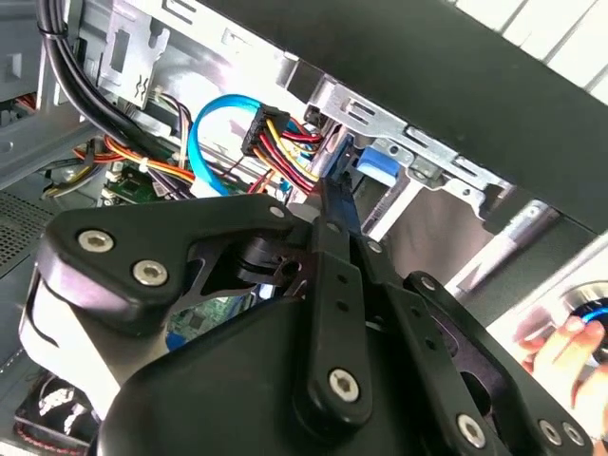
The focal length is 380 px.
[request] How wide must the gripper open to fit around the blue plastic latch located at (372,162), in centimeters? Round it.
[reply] 1 centimetre
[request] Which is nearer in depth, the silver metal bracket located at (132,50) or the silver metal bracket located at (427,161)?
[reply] the silver metal bracket located at (427,161)
